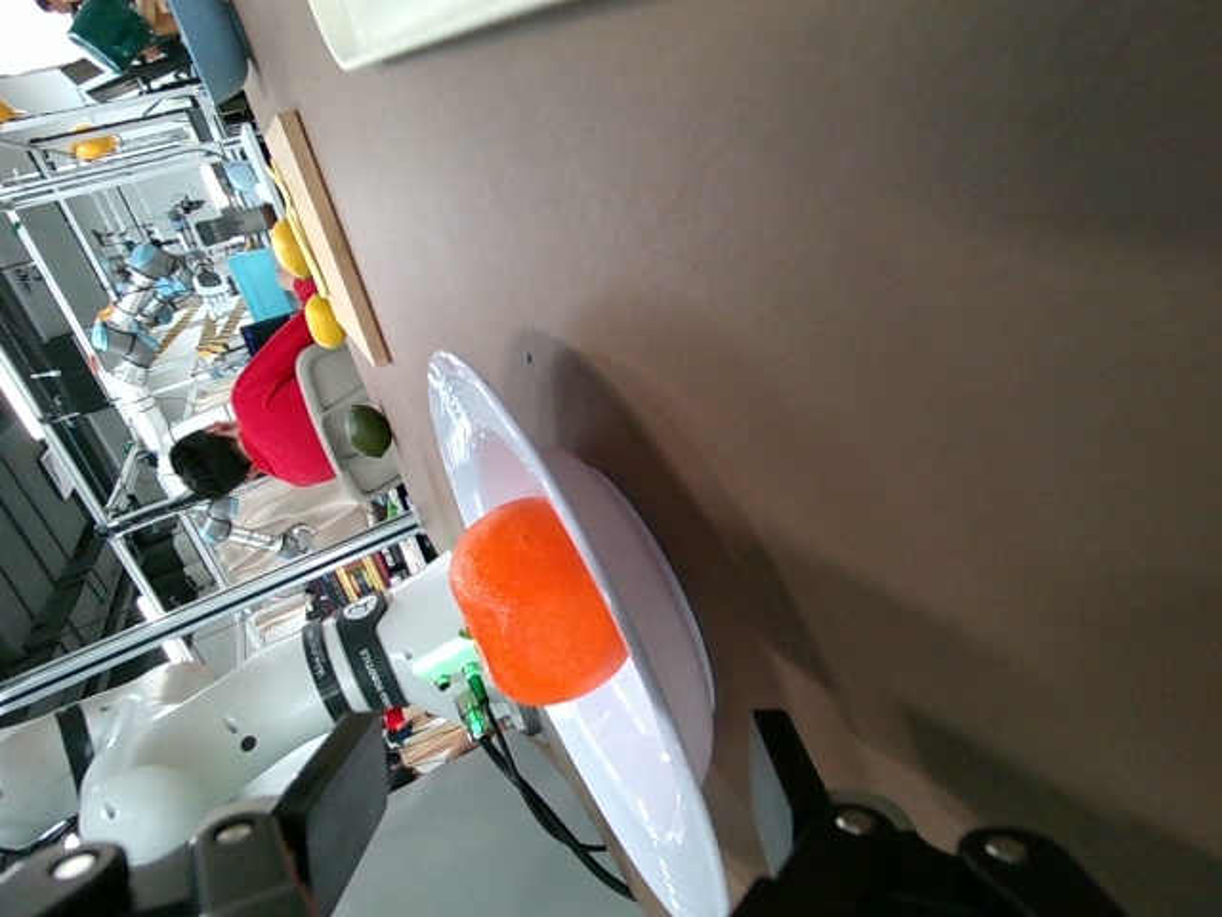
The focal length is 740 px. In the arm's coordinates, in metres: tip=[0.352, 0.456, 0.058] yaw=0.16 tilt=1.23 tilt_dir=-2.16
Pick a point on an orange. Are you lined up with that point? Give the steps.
Orange: at (537, 602)
Going straight down, the gripper lands at: (775, 621)
Error right in the image: about -0.057 m
Error up in the image: about -0.045 m, ignoring height (the point only appears above the landing spot because of the viewpoint)
Image right, in the arm's axes = (cos(yaw), sin(yaw)) = (cos(0.16), sin(0.16)) = (0.987, 0.159)
Image up, in the arm's axes = (-sin(yaw), cos(yaw)) = (-0.159, 0.987)
Move = error right * image right + error up * image up = -0.057 * (0.987, 0.159) + (-0.045) * (-0.159, 0.987) = (-0.049, -0.053) m
Target = tip + move = (0.352, 0.456) + (-0.049, -0.053) = (0.303, 0.403) m
Length of the move = sqrt((-0.049)^2 + (-0.053)^2) = 0.072 m
Lined up (within 0.02 m)? 0.072 >= 0.02, so no
